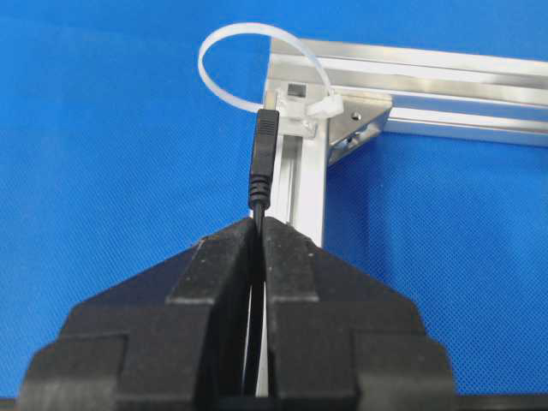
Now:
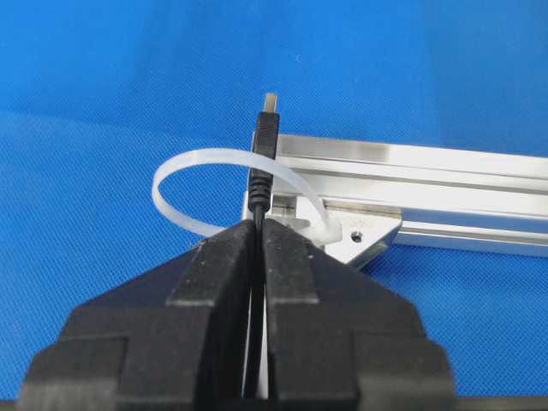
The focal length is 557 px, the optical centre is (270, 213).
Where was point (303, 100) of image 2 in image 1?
[313, 21]
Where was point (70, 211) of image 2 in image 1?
[120, 104]
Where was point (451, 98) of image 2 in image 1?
[440, 20]
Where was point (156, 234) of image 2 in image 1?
[191, 122]
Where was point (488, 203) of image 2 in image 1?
[462, 91]
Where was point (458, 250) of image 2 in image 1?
[439, 138]
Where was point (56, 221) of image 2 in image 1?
[109, 112]
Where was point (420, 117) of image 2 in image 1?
[413, 36]
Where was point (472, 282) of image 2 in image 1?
[449, 162]
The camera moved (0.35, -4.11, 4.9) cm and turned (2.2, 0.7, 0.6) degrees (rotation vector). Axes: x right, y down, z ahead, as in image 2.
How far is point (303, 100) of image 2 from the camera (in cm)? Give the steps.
Match in image 1: (313, 21)
Lens distortion: small
Without the rotation = (313, 21) rotated by (-2.2, -0.7, -0.6) degrees = (304, 44)
Disparity in y = 44 - 100 = -56 px
Pixels from centre = 44 - 213 = -169 px
Depth = (focal length · move down - pixels from centre · move ahead) / disparity = (557 · (-4.11) - (-169) · 4.9) / (-56) = (-2289.27 - (-828.1)) / (-56) = -1461.17 / (-56) = 26.1 cm
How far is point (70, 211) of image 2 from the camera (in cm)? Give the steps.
Match in image 1: (120, 104)
Lens distortion: small
Without the rotation = (120, 104) rotated by (-2.2, -0.7, -0.6) degrees = (113, 127)
Disparity in y = 127 - 211 = -84 px
Pixels from centre = 127 - 213 = -86 px
Depth = (focal length · move down - pixels from centre · move ahead) / disparity = (557 · (-4.11) - (-86) · 4.9) / (-84) = (-2289.27 - (-421.4)) / (-84) = -1867.87 / (-84) = 22.2 cm
